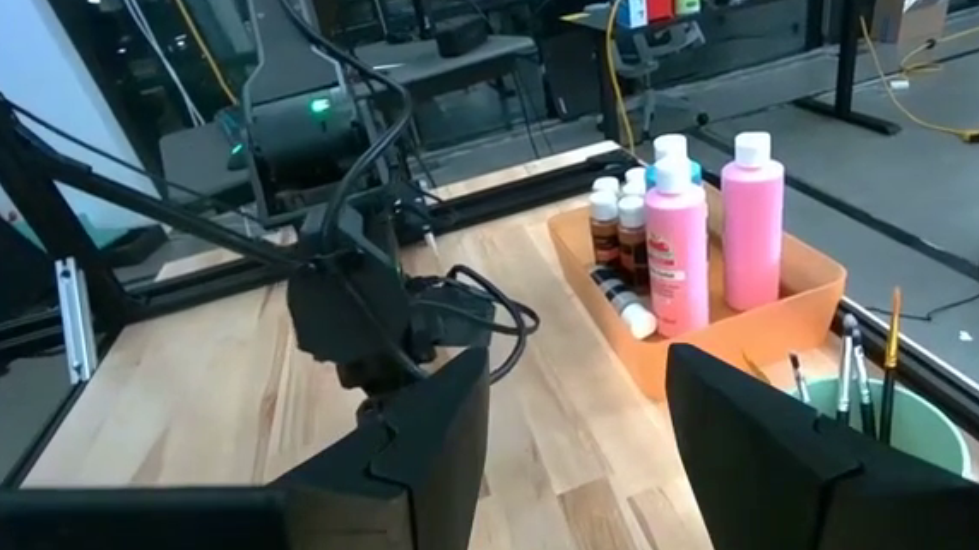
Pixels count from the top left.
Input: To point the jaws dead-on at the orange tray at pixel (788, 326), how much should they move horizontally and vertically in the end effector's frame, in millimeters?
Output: 189 right / 141 down
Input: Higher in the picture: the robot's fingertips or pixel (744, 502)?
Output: the robot's fingertips
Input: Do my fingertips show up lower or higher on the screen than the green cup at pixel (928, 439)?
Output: higher
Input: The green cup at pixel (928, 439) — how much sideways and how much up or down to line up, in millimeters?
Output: 182 right / 117 down
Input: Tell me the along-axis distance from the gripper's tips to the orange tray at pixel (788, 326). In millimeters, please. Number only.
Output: 299
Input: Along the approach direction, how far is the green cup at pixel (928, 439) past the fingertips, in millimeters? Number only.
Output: 128
